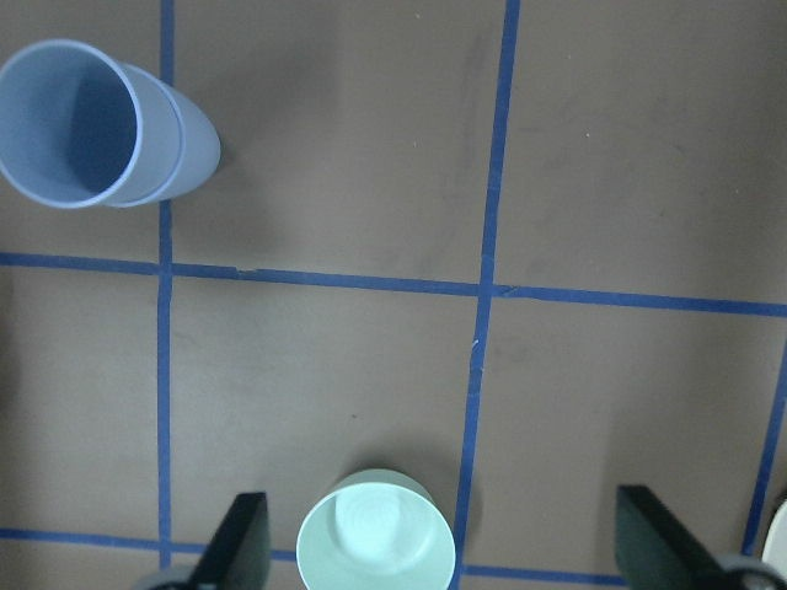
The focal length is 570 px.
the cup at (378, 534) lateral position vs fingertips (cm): 2.9 to the left
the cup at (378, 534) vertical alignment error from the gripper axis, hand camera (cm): 16.4 down
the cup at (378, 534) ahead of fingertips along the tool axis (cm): 28.5
